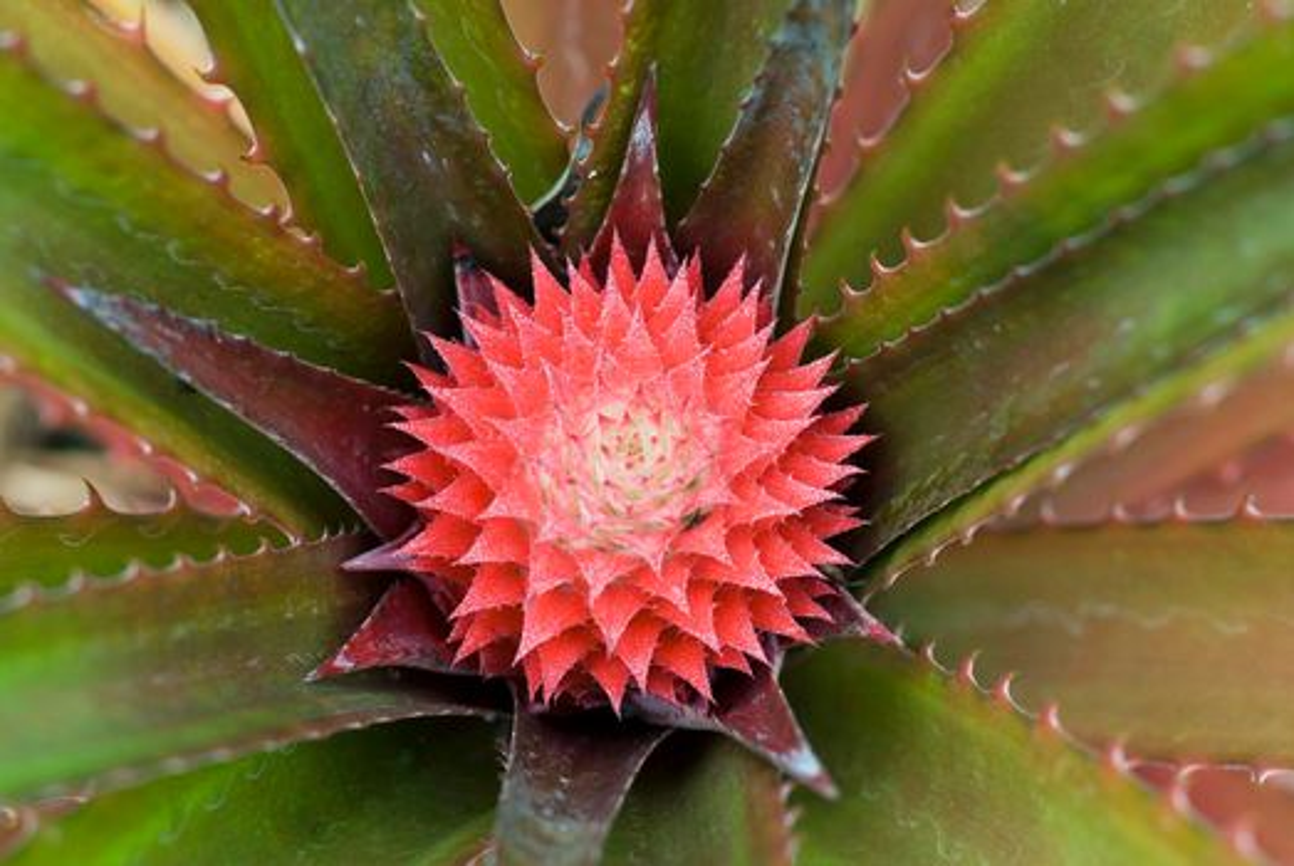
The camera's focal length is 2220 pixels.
Along the viewing direction, how far away is the spot at column 211, row 592? -> 32.1 centimetres
How far does the red pineapple crown lie from the point of view of this shot? -> 31.5 centimetres
What's the 3D distance the red pineapple crown located at column 624, row 481 to the spot at column 211, row 592? -> 6.2 centimetres
What's the depth to the spot at column 552, row 434? -> 31.8 centimetres
Calculate the distance from the spot at column 552, row 434 to the spot at column 251, row 733. -> 6.0 centimetres
What's the distance to the spot at column 251, row 733 from the camera position? -> 30.8 centimetres
From this vantage point, how far off is the spot at column 686, row 553? -> 32.0 centimetres
